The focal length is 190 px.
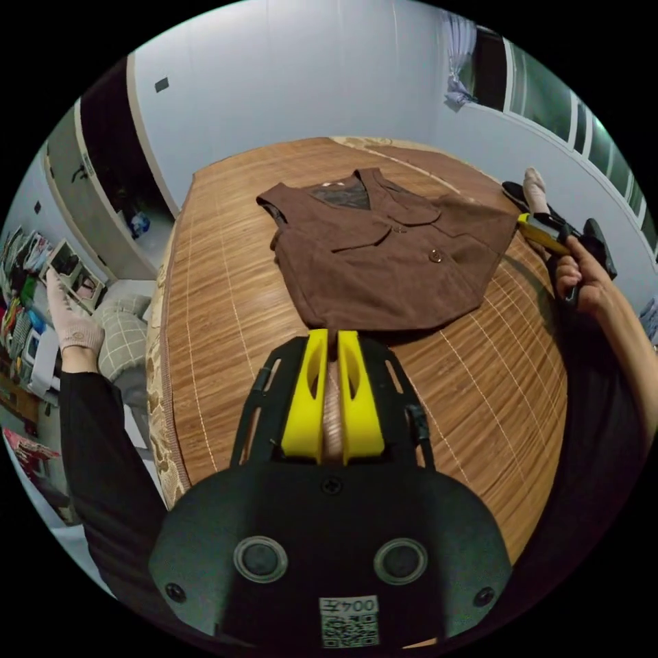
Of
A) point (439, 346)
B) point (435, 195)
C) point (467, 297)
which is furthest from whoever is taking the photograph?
point (435, 195)

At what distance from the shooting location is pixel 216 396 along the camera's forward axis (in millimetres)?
174

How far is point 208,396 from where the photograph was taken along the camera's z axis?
17.4 cm

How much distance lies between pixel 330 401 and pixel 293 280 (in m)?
0.15

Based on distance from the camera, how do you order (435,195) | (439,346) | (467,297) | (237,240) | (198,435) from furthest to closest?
1. (435,195)
2. (237,240)
3. (467,297)
4. (439,346)
5. (198,435)

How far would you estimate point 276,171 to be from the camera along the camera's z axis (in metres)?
0.50

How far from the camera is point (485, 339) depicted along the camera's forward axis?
0.676ft

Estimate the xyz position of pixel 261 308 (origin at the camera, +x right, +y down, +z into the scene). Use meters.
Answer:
(-0.086, -0.034, 0.227)

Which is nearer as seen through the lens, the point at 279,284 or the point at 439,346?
the point at 439,346

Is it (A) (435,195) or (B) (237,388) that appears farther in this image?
(A) (435,195)

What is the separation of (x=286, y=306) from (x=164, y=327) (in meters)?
0.18

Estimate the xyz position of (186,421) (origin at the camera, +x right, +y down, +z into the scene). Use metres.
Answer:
(-0.155, 0.091, 0.159)

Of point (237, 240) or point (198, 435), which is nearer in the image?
point (198, 435)

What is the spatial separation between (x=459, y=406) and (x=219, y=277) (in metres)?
0.36

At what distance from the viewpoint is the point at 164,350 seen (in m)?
0.20

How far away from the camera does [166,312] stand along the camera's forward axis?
22.5 cm

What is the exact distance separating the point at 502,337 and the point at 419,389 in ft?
0.53

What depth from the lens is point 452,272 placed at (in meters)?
0.25

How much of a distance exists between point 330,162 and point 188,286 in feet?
2.14

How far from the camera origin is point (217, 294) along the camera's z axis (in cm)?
23.9

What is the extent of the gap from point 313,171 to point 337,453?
0.70 m

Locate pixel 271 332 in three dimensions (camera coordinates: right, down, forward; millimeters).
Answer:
(-67, -4, 211)

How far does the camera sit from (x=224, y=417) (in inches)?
6.49
